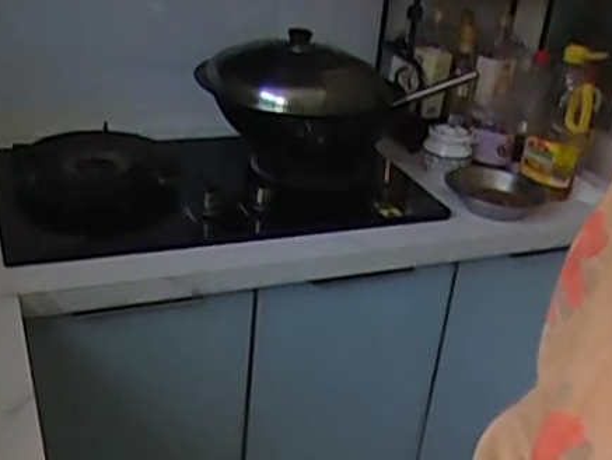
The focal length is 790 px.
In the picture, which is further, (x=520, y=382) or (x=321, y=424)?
(x=520, y=382)

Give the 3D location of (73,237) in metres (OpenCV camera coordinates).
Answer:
(-0.365, 0.012, 1.245)

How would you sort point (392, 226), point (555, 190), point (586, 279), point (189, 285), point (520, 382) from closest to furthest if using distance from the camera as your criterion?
point (586, 279), point (189, 285), point (392, 226), point (555, 190), point (520, 382)

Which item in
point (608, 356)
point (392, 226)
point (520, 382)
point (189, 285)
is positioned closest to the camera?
point (608, 356)

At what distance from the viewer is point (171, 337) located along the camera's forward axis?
4.150 feet

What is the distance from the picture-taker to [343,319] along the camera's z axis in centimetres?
138.8

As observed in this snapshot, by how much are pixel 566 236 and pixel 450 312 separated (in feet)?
0.885

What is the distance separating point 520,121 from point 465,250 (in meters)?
0.424

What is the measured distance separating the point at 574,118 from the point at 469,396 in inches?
24.53

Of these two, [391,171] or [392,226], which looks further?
[391,171]

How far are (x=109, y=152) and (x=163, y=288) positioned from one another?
387mm

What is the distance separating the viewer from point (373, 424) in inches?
62.69

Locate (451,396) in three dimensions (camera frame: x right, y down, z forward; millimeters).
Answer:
(308, 351, 1673)

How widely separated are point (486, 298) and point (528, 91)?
48.9 cm

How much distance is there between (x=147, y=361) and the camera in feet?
4.204

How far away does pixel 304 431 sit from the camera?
5.020ft

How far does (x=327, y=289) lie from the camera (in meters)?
1.324

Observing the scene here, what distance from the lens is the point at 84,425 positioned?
1316 millimetres

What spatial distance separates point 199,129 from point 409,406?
2.440 ft

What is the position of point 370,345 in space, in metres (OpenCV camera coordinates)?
(0.119, 0.214, 1.464)

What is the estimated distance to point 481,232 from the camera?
1.443 metres

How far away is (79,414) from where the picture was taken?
51.00 inches
